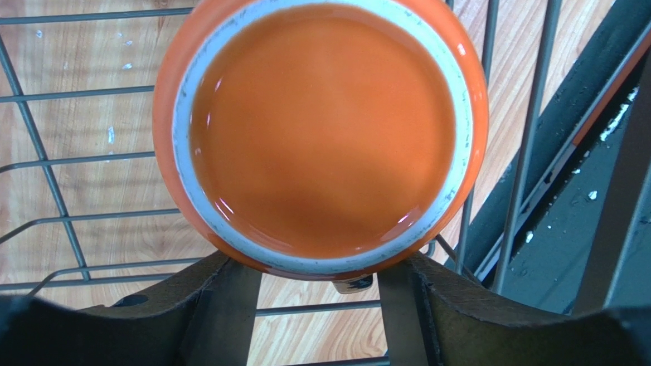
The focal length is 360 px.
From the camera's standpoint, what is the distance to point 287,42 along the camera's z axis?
76 mm

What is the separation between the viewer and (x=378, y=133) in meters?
0.083

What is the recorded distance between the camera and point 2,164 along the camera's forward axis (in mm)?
193

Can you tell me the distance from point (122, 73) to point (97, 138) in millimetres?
39

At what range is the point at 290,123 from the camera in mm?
81

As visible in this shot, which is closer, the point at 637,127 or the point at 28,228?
the point at 637,127

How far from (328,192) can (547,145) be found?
18.2cm

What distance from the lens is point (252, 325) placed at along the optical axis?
0.397ft

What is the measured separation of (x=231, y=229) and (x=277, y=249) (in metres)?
0.013

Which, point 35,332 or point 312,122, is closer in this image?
point 35,332

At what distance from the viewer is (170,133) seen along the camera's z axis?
0.269 ft

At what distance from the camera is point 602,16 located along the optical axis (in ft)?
0.592

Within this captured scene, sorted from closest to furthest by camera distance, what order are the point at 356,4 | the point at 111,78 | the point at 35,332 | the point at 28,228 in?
the point at 35,332
the point at 356,4
the point at 111,78
the point at 28,228

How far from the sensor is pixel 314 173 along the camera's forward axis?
0.086 m

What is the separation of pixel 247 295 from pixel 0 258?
0.668ft

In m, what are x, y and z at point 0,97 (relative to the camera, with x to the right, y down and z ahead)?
(-0.151, -0.040, 0.165)

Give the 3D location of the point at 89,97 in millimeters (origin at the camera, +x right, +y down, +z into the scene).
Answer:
(-120, -43, 182)

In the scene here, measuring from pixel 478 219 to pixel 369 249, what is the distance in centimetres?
15.8

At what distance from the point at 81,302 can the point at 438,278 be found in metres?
0.244

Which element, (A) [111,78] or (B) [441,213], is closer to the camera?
(B) [441,213]

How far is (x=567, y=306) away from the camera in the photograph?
0.251 meters

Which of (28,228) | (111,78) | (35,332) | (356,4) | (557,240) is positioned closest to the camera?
(35,332)

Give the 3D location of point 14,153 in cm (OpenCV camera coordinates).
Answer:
(-16.7, -1.6, 19.1)
